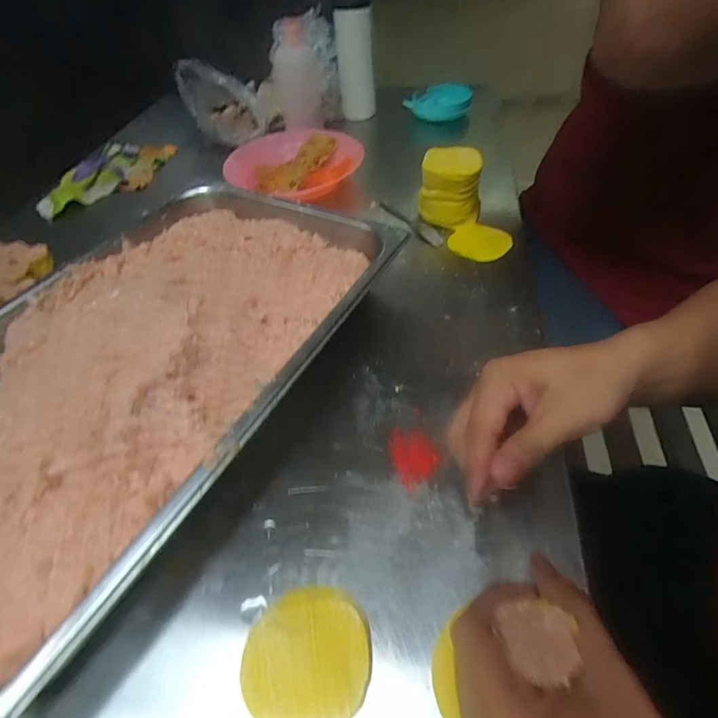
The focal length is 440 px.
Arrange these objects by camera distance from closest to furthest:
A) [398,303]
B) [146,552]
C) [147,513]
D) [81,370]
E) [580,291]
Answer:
[146,552] → [147,513] → [81,370] → [398,303] → [580,291]

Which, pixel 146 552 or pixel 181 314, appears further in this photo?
pixel 181 314

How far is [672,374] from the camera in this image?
11.99 inches

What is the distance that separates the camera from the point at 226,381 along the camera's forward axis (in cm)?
41.2

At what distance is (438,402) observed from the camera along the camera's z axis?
409 mm

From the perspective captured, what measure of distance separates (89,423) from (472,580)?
1.019 ft

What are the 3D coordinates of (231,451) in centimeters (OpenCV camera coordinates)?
(-9.1, 6.7, 31.3)

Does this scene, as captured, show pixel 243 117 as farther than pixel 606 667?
Yes

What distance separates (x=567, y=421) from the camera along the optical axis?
24.9cm

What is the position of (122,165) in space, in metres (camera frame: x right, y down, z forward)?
(-0.409, -0.334, 0.752)

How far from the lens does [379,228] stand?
494 mm

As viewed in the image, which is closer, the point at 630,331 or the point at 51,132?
the point at 630,331

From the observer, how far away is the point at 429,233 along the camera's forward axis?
581 mm

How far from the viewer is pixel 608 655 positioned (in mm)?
184

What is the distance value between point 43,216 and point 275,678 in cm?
74.3

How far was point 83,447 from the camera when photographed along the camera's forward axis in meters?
0.326

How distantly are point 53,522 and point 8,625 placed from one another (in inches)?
2.35

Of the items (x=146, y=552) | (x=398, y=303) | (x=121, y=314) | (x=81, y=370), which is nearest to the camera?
(x=146, y=552)

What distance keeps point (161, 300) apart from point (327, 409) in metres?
0.194

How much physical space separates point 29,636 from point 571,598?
301 mm

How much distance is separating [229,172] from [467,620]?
2.193ft

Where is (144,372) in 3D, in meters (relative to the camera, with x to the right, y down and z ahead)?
(-0.179, 0.011, 0.364)

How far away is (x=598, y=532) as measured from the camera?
0.439 metres
